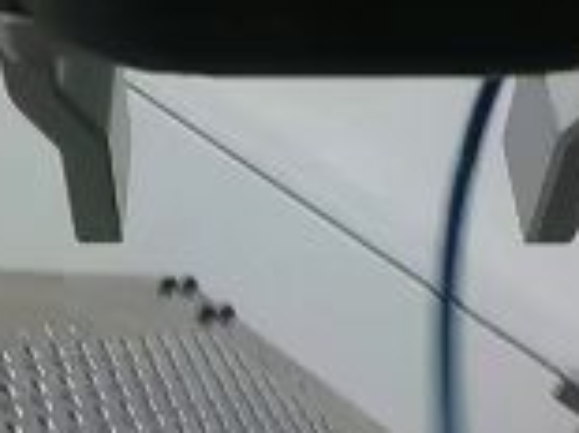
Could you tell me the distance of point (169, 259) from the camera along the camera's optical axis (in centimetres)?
121.3

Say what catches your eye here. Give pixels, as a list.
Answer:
- cable (453,315)

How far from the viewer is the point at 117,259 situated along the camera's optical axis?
1.236 metres

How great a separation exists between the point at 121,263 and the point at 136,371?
0.739 metres

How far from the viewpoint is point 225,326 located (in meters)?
0.659

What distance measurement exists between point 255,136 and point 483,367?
1.121ft

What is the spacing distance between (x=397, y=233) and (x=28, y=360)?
748 mm

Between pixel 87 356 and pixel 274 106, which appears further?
pixel 274 106

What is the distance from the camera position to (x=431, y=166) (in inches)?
47.11

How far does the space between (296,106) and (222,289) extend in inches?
8.65

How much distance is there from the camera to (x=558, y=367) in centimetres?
107.0

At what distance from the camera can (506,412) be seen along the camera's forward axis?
3.539ft

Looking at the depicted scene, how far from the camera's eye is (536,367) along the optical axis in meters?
1.072

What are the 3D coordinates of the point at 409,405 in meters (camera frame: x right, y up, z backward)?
(0.115, -0.182, -1.111)

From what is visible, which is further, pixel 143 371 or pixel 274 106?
pixel 274 106

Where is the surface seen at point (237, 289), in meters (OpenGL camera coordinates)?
(-0.055, -0.076, -1.183)

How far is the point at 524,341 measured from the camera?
3.589 feet
